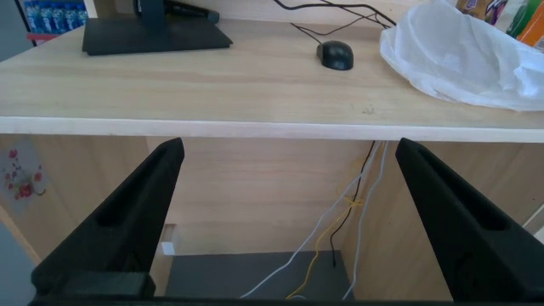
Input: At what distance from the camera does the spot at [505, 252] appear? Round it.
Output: 7 cm
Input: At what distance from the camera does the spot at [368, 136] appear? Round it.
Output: 30 cm
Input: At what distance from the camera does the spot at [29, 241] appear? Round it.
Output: 37 cm
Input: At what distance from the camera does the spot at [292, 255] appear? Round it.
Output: 119 cm
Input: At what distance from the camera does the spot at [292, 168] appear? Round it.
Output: 93 cm
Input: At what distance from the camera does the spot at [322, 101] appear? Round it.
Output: 34 cm
